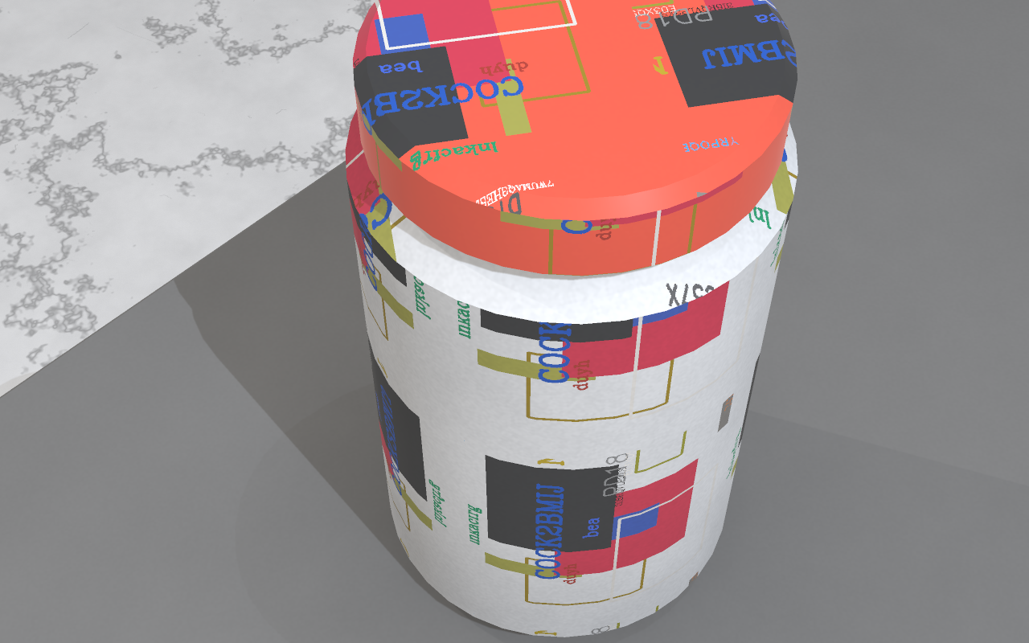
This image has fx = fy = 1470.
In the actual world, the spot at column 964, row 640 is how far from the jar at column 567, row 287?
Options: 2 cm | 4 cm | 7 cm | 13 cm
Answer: 13 cm
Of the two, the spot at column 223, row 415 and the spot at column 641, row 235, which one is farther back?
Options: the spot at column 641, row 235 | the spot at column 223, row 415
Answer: the spot at column 223, row 415
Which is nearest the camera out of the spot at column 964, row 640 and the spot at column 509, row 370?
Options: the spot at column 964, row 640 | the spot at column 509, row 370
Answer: the spot at column 509, row 370
